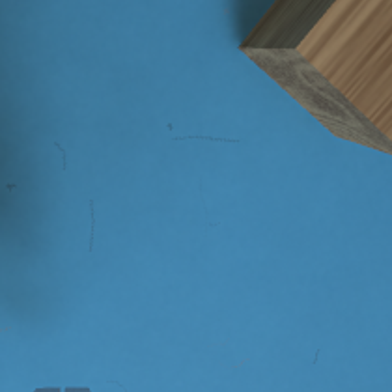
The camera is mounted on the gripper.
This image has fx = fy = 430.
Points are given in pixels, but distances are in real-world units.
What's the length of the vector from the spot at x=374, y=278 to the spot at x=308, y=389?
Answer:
It's about 1.8 inches.
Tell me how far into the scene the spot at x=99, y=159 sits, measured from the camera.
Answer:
The depth is 4.3 inches.
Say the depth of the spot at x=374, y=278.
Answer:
Depth: 6.0 inches.
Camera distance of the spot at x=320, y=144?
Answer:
Looks like 5.1 inches.
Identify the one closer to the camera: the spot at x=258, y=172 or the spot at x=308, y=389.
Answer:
Going with the spot at x=258, y=172.
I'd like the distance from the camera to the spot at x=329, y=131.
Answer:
That's 5.1 inches.
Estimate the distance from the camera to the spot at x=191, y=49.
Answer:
That's 4.3 inches.
